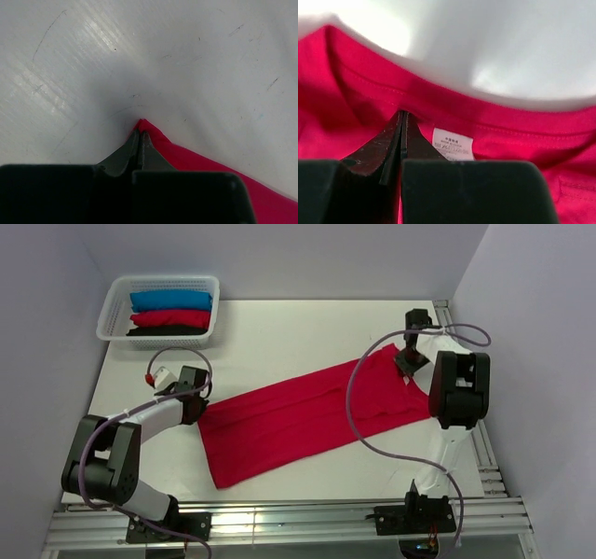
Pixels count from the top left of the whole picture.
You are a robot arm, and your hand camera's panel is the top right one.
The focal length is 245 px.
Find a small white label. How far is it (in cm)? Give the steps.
Pixel: (453, 143)
Edge pixels: (432, 140), (472, 152)
Span in the image = √((472 - 432)² + (152 - 140)²) = 42 px
Physical span ≈ 2.4 cm
Distance = focal length × physical span / span in the image = 245 × 2.4 / 42 = 14.0 cm
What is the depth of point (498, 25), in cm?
11.4
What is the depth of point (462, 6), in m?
0.113
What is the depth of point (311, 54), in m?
0.134
